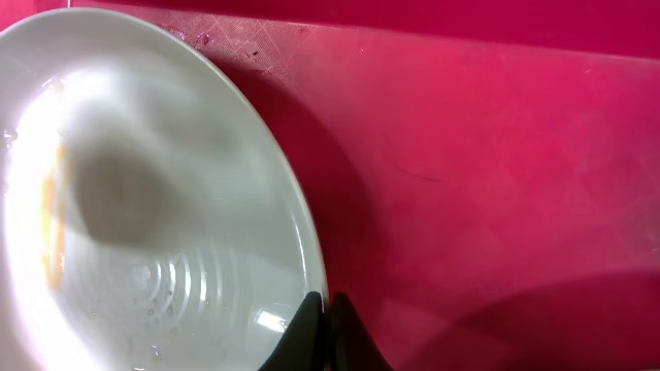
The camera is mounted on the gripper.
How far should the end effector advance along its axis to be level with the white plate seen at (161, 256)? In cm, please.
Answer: Close to 3.4 cm.
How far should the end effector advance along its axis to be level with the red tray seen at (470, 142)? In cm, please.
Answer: Close to 2.1 cm.
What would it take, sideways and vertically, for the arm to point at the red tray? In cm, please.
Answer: 4.1 cm to the right and 4.2 cm up in the gripper frame.
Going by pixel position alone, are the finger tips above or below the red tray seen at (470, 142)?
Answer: In the picture, the finger tips are below the red tray seen at (470, 142).
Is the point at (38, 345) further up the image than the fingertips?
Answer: No.
